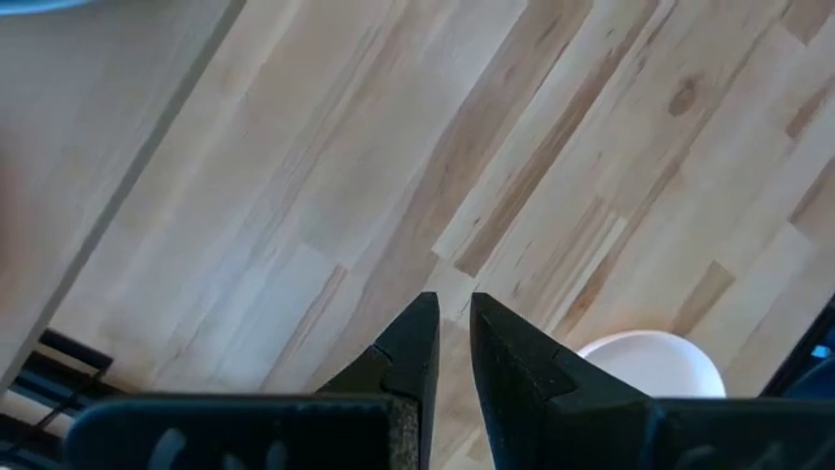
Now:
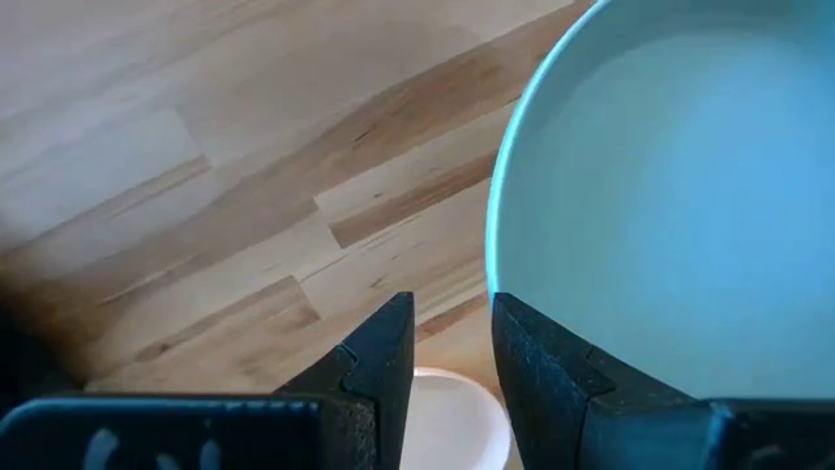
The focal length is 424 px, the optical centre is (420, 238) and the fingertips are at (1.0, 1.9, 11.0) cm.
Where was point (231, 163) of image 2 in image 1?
[361, 257]
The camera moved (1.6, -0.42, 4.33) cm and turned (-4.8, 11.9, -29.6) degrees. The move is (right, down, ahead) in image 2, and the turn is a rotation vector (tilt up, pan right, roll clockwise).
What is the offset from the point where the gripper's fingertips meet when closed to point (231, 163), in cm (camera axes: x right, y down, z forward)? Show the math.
In image 1: (361, 257)
Lens distortion: small
Without the rotation = (361, 257) rotated by (4.8, -11.9, 29.6) degrees = (278, 166)
Shift in x = 278 - 231 = 47 px
Pixels from centre = 278 - 420 = -142 px
Depth = (focal length * move right - pixels from centre * move ahead) / shift = (424 * 1.6 - (-142) * 4.33) / 47 = (678.4 - (-614.86)) / 47 = 1293.26 / 47 = 27.5 cm
Right of the camera = (x - centre x) * depth / focal length = (231 - 420) * 27.5 / 424 = -12.3 cm
Down from the camera = (y - centre y) * depth / focal length = (163 - 238) * 27.5 / 424 = -4.9 cm
From the fingertips = (right, down, depth) - fingertips = (-12.3, -4.9, 27.5) - (1.0, 1.9, 11.0) = (-13.3, -6.8, 16.5) cm
Is that point where the fingertips would close? no
